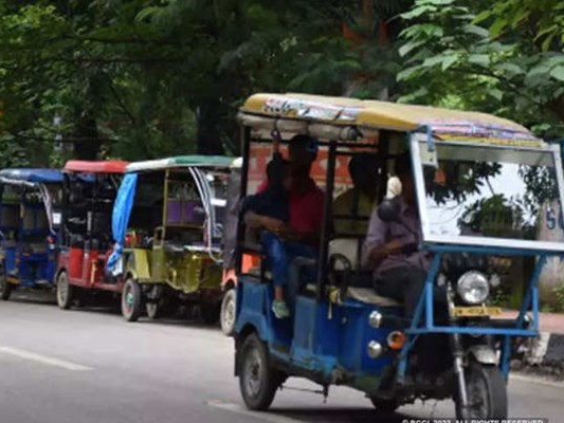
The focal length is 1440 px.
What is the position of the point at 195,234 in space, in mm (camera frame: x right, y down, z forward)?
(-1244, 326, 20602)

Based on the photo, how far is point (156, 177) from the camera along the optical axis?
20.8 meters

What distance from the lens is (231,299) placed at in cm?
1840

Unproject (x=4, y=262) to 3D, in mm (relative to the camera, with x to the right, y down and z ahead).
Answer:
(-4813, 891, 24883)

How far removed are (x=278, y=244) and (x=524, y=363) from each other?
591 cm

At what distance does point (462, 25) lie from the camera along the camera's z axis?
1768 cm

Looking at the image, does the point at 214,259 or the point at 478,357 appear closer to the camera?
the point at 478,357

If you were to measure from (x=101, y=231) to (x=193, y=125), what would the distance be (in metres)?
8.37

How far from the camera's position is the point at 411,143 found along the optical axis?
29.8 feet

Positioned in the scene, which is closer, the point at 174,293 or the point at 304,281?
the point at 304,281

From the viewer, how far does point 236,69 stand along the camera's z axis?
22.5 meters

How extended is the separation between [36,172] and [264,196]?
14.0 metres

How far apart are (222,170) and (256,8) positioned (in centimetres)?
368

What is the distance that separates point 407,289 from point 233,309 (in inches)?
361

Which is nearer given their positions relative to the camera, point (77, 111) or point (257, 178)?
point (257, 178)

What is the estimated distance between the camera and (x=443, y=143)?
9.18m

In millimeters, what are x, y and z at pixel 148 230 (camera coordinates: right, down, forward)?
(-1976, 275, 21289)

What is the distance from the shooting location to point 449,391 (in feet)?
30.0

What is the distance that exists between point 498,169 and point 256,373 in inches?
104

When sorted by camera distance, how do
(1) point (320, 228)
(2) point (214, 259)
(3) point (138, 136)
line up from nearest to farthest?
(1) point (320, 228), (2) point (214, 259), (3) point (138, 136)

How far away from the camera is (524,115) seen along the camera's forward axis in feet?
62.4

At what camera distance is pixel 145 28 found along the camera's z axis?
24641 mm

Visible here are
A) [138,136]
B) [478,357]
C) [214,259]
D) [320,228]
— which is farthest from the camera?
[138,136]
